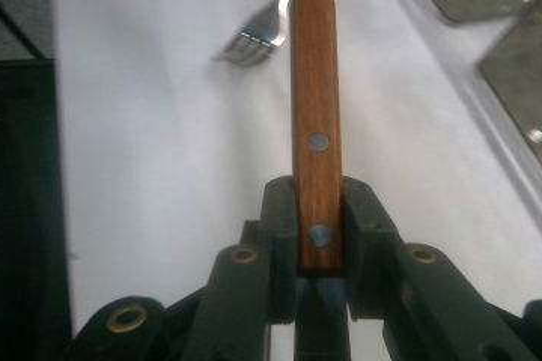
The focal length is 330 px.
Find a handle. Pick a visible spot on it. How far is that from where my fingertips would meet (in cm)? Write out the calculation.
Where the fingertips would meet: pixel (311, 199), depth: about 11.2 cm
Handle: pixel (313, 113), depth: about 9.0 cm
Forward = object depth - fingertip depth = 9.0 - 11.2 = -2.2 cm
Right of the fingertips: about -0.1 cm
Down from the fingertips: about -2.5 cm
Total distance = sqrt(forward^2 + right^2 + down^2) = sqrt((-2.2)^2 + (-0.1)^2 + (-2.5)^2) = 3.3 cm
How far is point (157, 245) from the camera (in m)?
0.14
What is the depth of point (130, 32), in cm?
17.8
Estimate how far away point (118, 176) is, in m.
0.15
